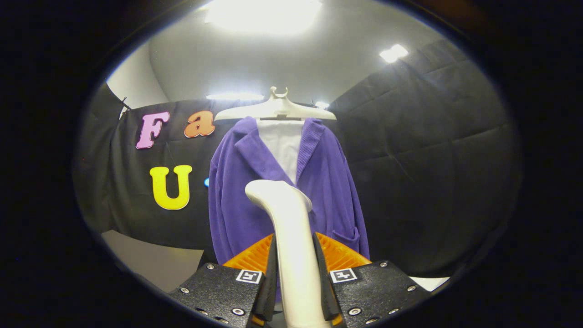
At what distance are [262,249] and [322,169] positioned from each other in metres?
0.295

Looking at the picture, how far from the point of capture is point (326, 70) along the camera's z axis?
6.325 feet

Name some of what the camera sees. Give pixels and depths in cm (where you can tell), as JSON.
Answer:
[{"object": "white hanger", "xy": [276, 109]}, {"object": "purple corduroy jacket", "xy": [237, 203], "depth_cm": 30.6}, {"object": "white plastic garment steamer", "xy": [291, 236], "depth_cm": 11.6}]

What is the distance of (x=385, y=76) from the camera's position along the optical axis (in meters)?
0.573

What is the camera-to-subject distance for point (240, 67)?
1.632 metres

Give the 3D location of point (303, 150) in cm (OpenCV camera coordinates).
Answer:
(1.9, -5.7, 37.0)

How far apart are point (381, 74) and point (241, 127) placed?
2.866ft

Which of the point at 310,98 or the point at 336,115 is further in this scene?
the point at 310,98

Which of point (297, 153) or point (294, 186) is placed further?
point (297, 153)

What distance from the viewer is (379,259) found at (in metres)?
0.644

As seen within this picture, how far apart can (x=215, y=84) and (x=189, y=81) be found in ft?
1.612

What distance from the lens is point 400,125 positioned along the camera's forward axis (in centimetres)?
57.9

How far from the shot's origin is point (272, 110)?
1.346 ft

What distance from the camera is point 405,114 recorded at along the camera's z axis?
0.539 meters

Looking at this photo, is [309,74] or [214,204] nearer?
[214,204]

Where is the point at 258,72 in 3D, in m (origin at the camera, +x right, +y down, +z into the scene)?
(-0.600, -1.789, 1.854)

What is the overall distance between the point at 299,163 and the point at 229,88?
2.706m

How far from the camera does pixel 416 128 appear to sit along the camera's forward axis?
497mm
